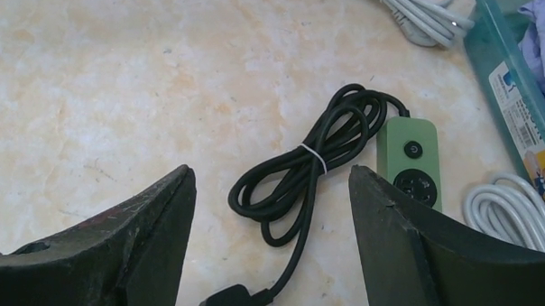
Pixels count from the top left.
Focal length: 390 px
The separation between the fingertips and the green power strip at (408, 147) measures 214 mm.
